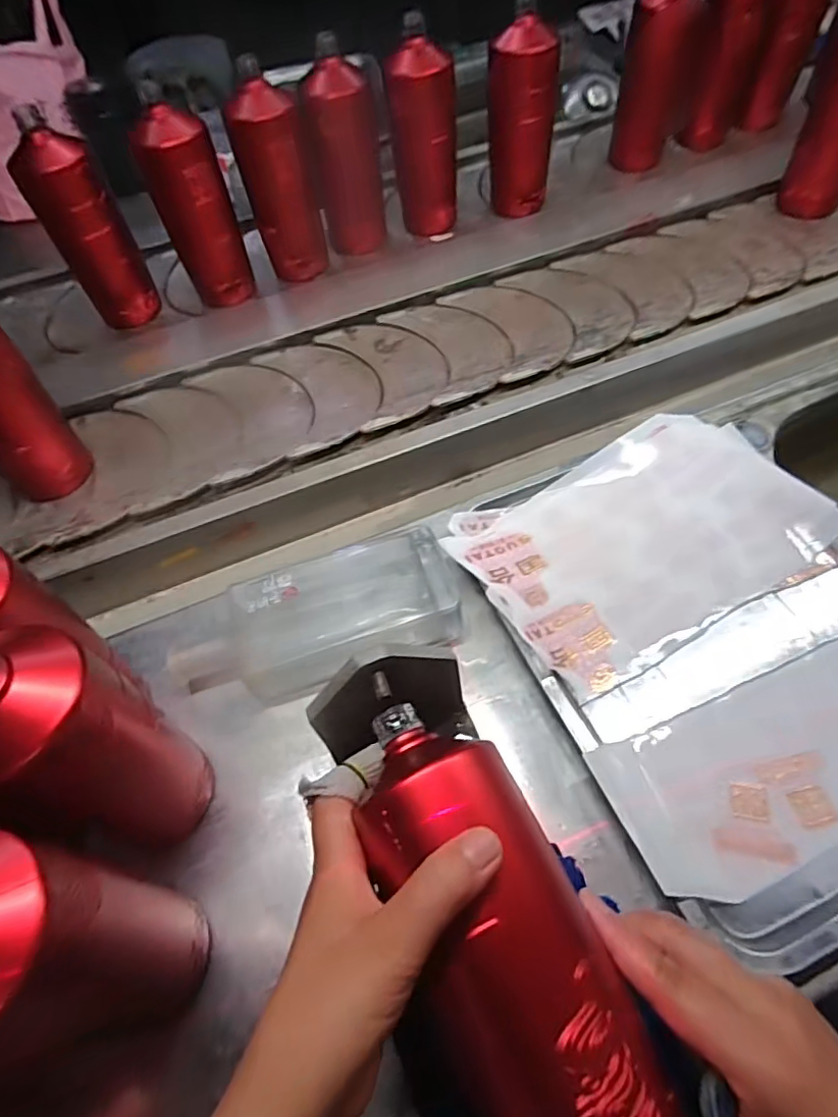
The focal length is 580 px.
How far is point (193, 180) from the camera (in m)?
0.626
